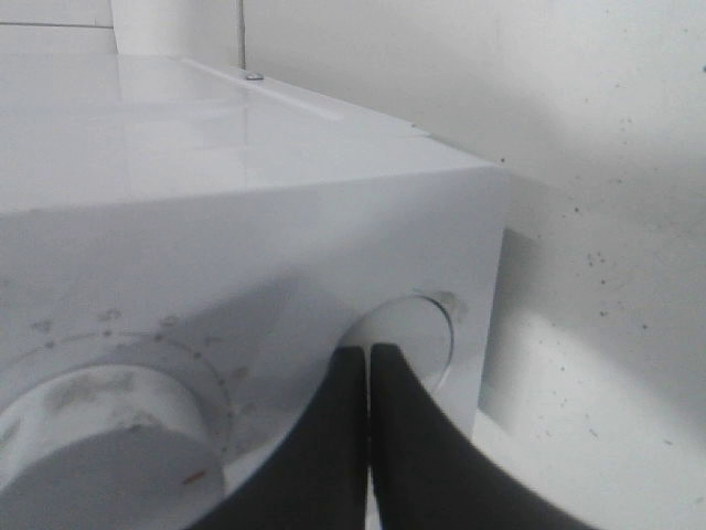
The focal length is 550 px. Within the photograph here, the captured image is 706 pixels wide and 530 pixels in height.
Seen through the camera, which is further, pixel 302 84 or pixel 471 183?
pixel 302 84

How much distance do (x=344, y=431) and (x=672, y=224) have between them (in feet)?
0.250

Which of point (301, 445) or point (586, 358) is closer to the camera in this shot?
point (301, 445)

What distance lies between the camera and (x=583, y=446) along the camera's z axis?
0.134 meters

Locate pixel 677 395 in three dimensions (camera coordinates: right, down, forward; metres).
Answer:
(0.065, 0.030, 0.112)

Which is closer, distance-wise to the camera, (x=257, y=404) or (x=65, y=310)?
(x=65, y=310)

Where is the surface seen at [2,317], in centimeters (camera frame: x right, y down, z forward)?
(-5.3, 1.1, 8.4)

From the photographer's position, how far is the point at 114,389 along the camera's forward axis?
8.9 centimetres

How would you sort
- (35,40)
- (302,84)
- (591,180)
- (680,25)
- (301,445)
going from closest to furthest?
1. (301,445)
2. (680,25)
3. (591,180)
4. (302,84)
5. (35,40)

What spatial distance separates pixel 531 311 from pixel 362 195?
0.212 ft

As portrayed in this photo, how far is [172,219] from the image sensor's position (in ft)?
0.299

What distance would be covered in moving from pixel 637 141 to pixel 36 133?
12.7 cm

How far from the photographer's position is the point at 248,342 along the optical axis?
0.345 feet

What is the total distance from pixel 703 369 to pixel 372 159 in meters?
0.078

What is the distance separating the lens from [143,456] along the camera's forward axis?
0.086m

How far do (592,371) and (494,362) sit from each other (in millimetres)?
33

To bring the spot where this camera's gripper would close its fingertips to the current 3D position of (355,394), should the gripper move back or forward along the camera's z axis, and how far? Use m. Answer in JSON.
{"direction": "back", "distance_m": 0.025}

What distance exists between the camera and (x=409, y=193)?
0.112 m

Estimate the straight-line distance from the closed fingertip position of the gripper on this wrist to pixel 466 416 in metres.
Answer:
0.040

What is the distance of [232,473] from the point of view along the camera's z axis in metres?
0.112

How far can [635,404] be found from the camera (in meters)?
0.121

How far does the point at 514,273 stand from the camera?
14.9cm

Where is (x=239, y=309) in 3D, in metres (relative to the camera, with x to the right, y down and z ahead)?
(-0.021, 0.012, 0.102)

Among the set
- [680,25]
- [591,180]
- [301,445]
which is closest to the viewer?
[301,445]

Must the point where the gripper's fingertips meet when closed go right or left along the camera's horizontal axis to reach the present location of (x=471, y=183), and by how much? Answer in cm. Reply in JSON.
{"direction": "right", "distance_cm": 2.5}

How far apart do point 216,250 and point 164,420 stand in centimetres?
2.9

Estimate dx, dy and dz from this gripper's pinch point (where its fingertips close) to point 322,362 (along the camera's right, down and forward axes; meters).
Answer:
(-0.007, -0.007, -0.006)
